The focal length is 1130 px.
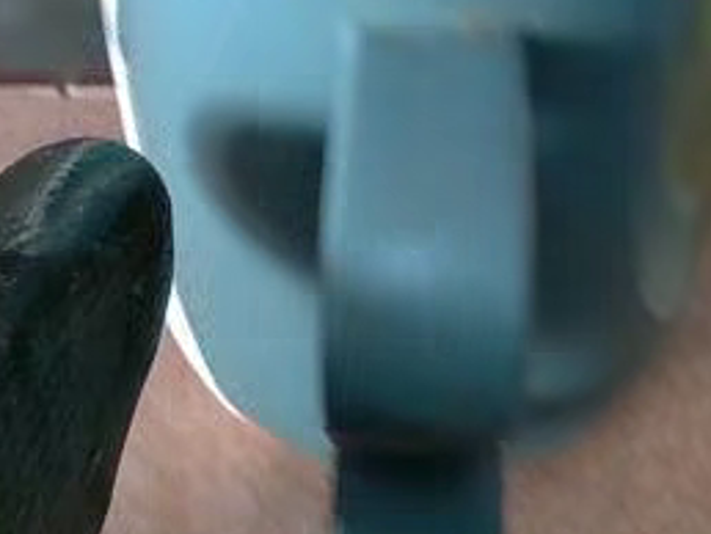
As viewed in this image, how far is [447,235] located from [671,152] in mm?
43

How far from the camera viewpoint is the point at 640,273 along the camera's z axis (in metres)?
0.12

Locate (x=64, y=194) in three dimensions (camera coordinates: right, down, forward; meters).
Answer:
(-0.023, -0.006, 0.089)

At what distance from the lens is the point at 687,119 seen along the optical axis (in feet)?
0.37

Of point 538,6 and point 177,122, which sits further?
point 177,122

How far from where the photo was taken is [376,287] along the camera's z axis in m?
0.08

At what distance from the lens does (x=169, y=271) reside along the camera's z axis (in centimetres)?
10.7

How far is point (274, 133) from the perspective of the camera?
10.6cm

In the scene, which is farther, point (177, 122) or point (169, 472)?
point (169, 472)

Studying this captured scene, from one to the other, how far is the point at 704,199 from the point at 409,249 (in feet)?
0.20

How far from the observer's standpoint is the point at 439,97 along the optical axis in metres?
0.09

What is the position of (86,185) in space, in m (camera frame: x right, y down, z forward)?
(-0.022, -0.007, 0.091)

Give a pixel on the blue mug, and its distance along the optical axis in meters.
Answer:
(436, 9), 0.089 meters

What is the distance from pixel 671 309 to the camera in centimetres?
14.2

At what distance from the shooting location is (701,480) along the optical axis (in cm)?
16.1

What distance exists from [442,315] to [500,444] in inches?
0.58
